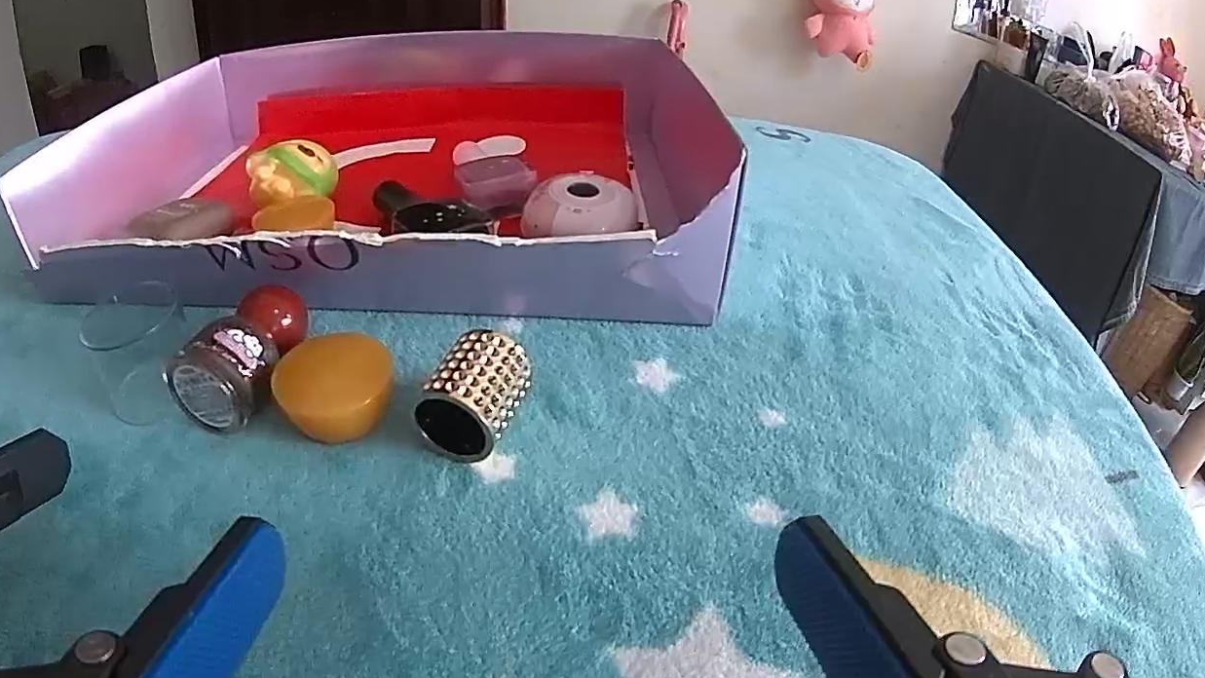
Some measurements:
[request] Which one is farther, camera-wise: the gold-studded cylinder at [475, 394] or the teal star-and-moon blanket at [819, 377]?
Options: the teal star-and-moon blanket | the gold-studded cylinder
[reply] the teal star-and-moon blanket
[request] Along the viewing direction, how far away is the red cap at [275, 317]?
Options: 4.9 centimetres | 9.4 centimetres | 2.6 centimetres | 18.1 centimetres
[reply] 18.1 centimetres
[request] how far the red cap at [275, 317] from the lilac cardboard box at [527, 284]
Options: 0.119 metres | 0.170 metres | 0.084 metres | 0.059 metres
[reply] 0.084 metres
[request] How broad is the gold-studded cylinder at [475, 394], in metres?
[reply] 0.023 metres
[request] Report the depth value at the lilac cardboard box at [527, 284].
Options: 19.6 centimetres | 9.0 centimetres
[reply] 19.6 centimetres
